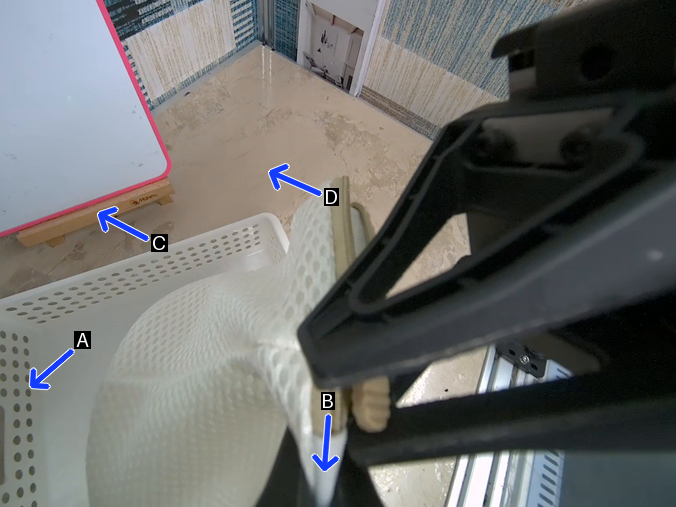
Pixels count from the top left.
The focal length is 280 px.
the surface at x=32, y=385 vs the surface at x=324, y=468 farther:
The surface at x=32, y=385.
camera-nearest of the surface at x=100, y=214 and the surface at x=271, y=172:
The surface at x=100, y=214.
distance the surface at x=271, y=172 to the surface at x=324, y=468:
50.6 centimetres.
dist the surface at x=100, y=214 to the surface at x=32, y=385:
20.0 centimetres.
